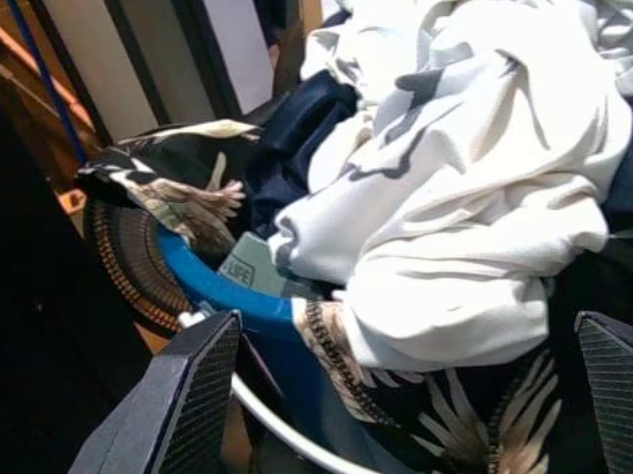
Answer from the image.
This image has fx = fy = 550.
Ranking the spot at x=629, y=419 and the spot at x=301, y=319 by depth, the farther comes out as the spot at x=301, y=319.
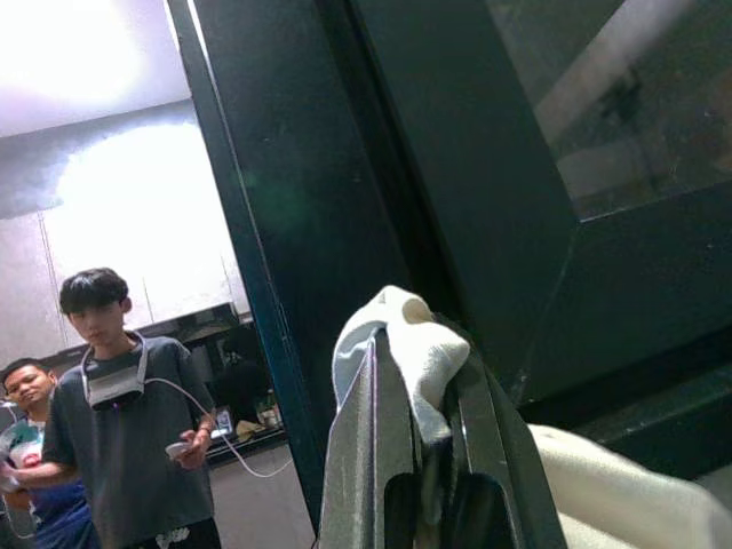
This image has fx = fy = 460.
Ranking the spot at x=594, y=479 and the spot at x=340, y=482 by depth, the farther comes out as the spot at x=594, y=479.
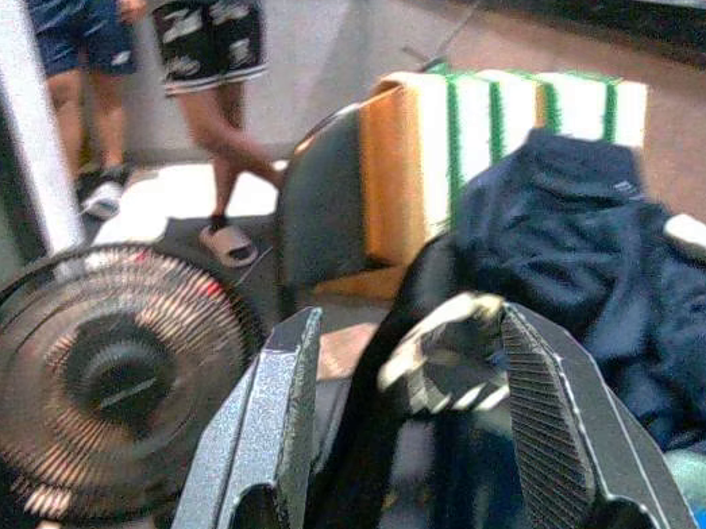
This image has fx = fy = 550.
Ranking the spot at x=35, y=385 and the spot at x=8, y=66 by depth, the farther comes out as the spot at x=8, y=66.
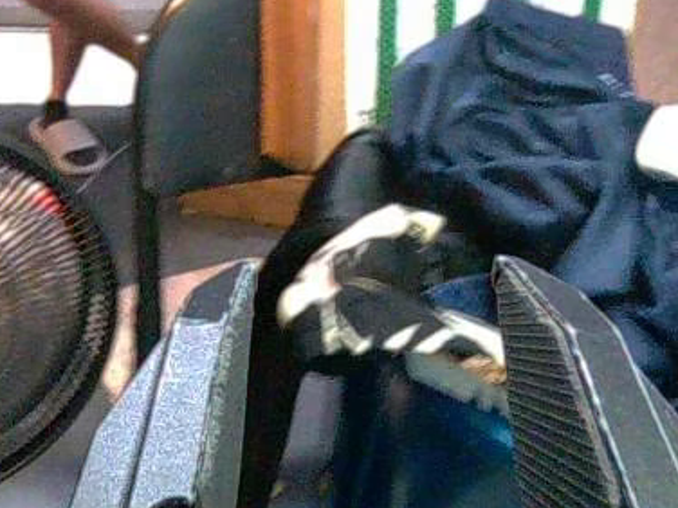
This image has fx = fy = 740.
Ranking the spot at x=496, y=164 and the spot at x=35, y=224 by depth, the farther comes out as the spot at x=35, y=224.
